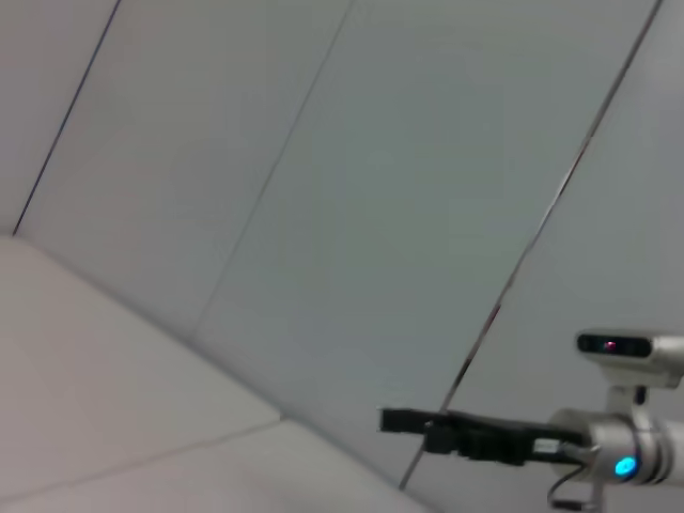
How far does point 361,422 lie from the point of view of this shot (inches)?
approximately 34.0 inches
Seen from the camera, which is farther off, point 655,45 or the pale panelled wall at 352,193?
the pale panelled wall at 352,193
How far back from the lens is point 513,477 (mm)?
approximately 791 millimeters
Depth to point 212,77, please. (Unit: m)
approximately 0.985 meters
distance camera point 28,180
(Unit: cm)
approximately 104.8 centimeters
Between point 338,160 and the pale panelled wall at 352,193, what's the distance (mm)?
approximately 52 millimeters
